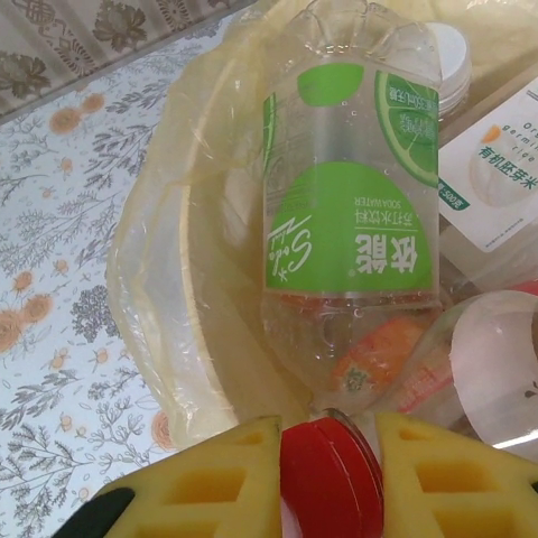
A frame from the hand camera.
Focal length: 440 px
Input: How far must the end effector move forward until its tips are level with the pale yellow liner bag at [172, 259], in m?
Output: 0.052
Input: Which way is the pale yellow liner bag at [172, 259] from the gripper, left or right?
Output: left
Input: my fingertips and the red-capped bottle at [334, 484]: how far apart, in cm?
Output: 1.8
